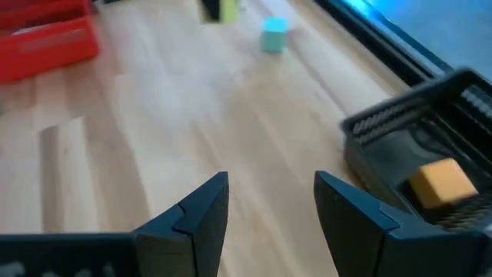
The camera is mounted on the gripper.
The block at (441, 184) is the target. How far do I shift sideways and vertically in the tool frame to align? Go 14.9 cm to the right and 5.2 cm down.
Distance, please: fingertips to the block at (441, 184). I'd put it at 18.0 cm.
